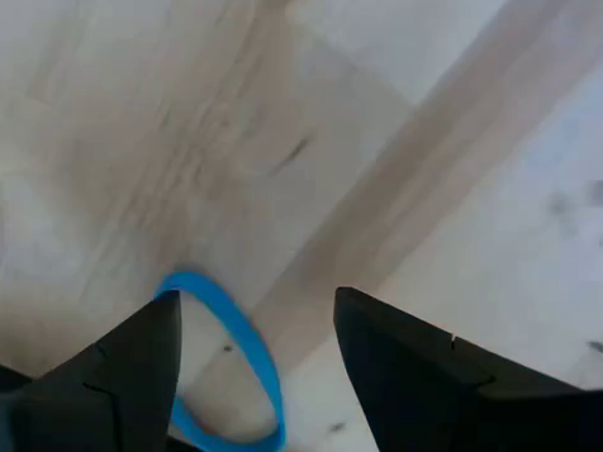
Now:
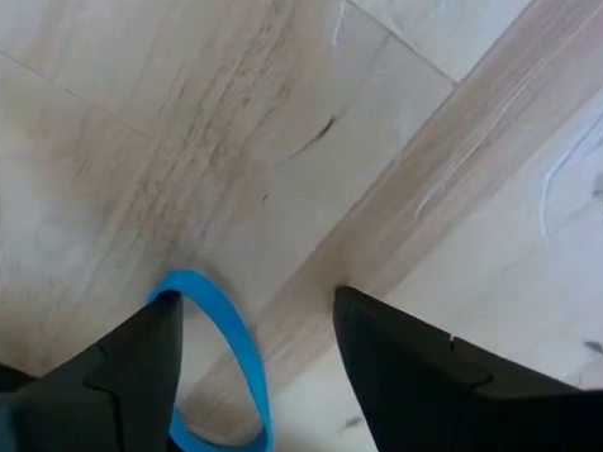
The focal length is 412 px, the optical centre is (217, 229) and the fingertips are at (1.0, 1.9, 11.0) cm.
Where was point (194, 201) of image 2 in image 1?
[181, 212]
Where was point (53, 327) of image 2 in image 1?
[54, 328]
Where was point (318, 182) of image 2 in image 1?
[295, 195]
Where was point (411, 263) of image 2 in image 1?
[394, 263]
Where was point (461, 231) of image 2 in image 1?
[439, 234]
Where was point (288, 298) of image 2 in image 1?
[278, 294]
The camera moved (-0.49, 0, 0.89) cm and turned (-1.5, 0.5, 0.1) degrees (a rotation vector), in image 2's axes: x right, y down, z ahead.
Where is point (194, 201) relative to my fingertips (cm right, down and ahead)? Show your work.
Same point in image 1: (181, 212)
Lens distortion: small
With the camera's turn undone = (181, 212) rotated by (1.5, -0.5, -0.1) degrees = (177, 201)
Disparity in x = 177 - 194 = -17 px
Pixels from centre = 177 - 217 = -40 px
Depth = (focal length × move right - pixels from centre × move ahead) / disparity = (412 × (-0.49) - (-40) × 0.89) / (-17) = (-201.88 - (-35.6)) / (-17) = -166.28 / (-17) = 9.8 cm
Right of the camera = (x - centre x) × depth / focal length = (194 - 217) × 9.8 / 412 = -0.5 cm
Down from the camera = (y - centre y) × depth / focal length = (201 - 229) × 9.8 / 412 = -0.7 cm
Offset = (right, down, depth) - fingertips = (-0.5, -0.7, 9.8) - (1.0, 1.9, 11.0) = (-1.5, -2.6, -1.2) cm
Between the fingers? no
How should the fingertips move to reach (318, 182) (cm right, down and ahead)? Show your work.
Same point in image 1: (295, 195)
Lens distortion: small
With the camera's turn undone = (295, 195) rotated by (1.5, -0.5, -0.1) degrees = (291, 184)
Disparity in x = 291 - 318 = -27 px
Pixels from centre = 291 - 217 = 74 px
Depth = (focal length × move right - pixels from centre × move ahead) / disparity = (412 × (-0.49) - 74 × 0.89) / (-27) = (-201.88 - 65.86) / (-27) = -267.74 / (-27) = 9.9 cm
Right of the camera = (x - centre x) × depth / focal length = (318 - 217) × 9.9 / 412 = 2.4 cm
Down from the camera = (y - centre y) × depth / focal length = (182 - 229) × 9.9 / 412 = -1.1 cm
Offset = (right, down, depth) - fingertips = (2.4, -1.1, 9.9) - (1.0, 1.9, 11.0) = (1.4, -3.0, -1.1) cm
Between the fingers? no
